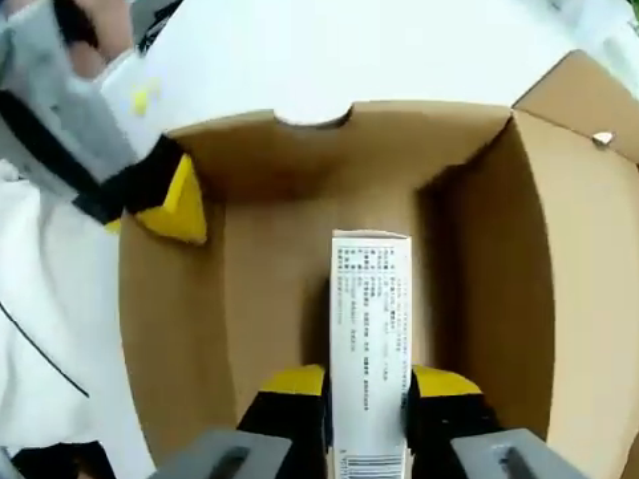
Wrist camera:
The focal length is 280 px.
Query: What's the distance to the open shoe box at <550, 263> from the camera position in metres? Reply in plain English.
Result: In this image, the depth of the open shoe box at <550, 263> is roughly 0.071 m.
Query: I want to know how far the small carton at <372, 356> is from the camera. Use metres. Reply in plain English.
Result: In camera coordinates, the small carton at <372, 356> has a depth of 0.087 m.
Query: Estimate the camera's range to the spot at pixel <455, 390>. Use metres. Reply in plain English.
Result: The depth of the spot at pixel <455, 390> is 0.077 m.
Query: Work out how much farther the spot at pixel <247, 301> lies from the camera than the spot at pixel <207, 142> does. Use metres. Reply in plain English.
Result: From the camera, the spot at pixel <247, 301> is more distant than the spot at pixel <207, 142> by 0.066 m.
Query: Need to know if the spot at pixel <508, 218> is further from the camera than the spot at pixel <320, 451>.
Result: yes
